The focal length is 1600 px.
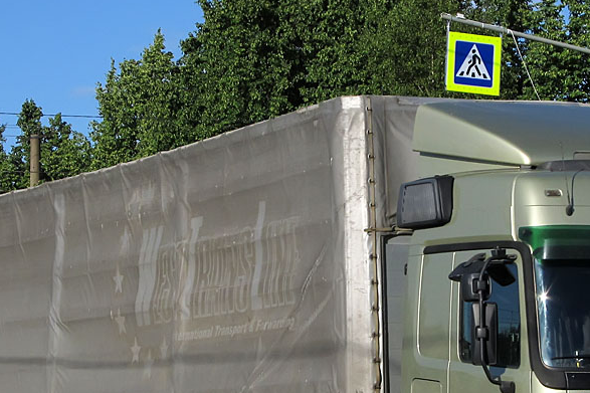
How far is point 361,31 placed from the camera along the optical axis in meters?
48.8

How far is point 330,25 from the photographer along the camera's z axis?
163 ft

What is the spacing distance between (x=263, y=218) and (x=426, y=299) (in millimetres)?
2385

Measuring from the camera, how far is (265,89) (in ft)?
159

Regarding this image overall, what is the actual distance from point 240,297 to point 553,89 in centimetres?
3314

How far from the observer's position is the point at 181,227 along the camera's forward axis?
14.9m

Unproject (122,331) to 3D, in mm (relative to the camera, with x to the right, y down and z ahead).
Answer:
(-1702, 1329, 15829)

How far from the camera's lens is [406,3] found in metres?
46.2

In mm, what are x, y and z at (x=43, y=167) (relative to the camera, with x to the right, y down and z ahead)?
(-11242, -1288, 72589)

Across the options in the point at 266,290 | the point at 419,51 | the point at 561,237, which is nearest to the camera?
the point at 561,237

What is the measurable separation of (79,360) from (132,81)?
50802 mm

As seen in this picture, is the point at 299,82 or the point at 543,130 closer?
the point at 543,130

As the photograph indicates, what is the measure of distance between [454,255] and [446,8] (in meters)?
36.6

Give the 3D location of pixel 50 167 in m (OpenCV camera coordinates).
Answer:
(-10.81, -1.27, 71.81)

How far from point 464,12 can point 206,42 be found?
8.16 metres

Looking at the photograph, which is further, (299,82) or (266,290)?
(299,82)

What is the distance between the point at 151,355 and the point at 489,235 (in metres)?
5.13

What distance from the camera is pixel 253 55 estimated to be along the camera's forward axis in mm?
48298

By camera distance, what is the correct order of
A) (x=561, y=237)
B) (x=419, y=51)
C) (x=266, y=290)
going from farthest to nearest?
(x=419, y=51)
(x=266, y=290)
(x=561, y=237)

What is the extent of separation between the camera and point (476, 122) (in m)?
11.9

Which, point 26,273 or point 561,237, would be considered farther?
point 26,273

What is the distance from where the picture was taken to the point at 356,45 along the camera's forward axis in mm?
47544

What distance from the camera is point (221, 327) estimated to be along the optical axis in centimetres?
1412
